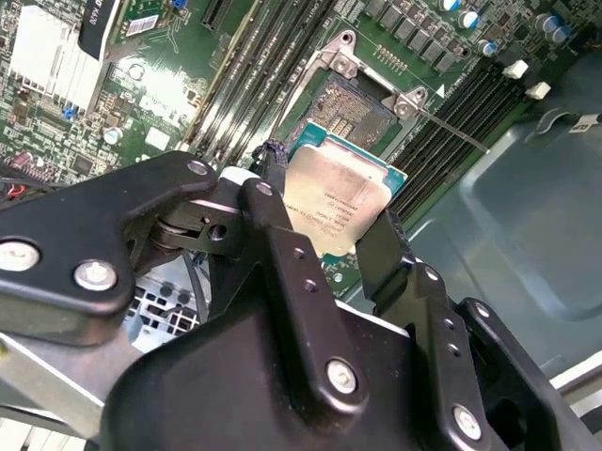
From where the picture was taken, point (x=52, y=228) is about 6.6 cm away.
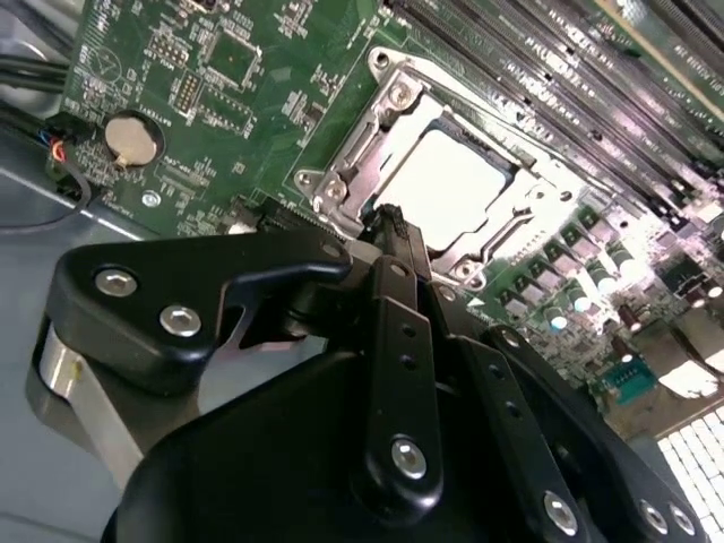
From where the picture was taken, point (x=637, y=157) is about 17.5 cm away.
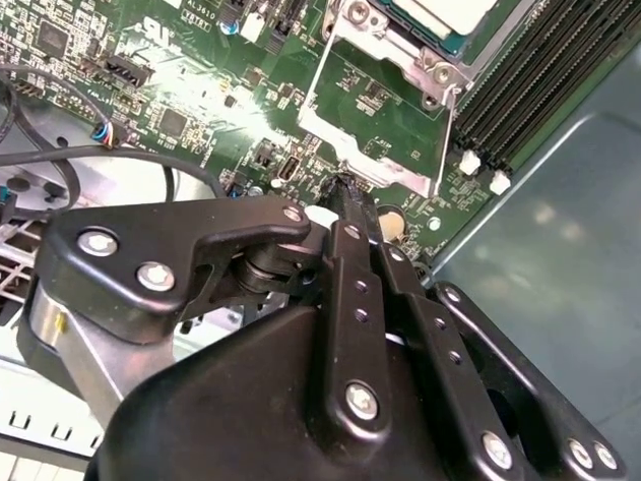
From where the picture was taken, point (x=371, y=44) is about 16.8 cm away.
